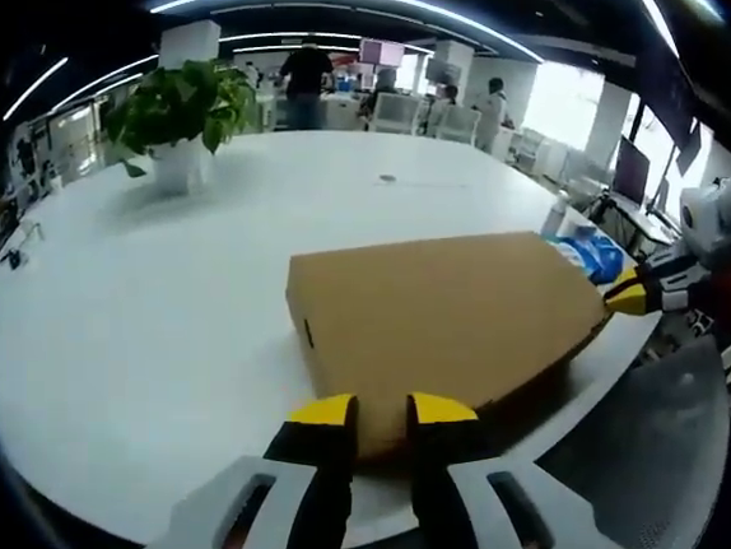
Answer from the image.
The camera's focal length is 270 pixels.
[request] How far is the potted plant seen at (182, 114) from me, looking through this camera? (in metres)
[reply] About 0.340m
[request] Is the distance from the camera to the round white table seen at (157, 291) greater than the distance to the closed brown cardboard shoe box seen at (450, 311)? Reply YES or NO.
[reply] YES
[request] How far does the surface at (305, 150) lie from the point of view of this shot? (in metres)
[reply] About 0.746m
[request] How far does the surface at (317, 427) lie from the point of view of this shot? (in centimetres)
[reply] About 8.3cm
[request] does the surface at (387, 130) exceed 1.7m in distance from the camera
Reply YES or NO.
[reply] YES
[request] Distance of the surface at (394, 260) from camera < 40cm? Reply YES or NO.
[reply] YES
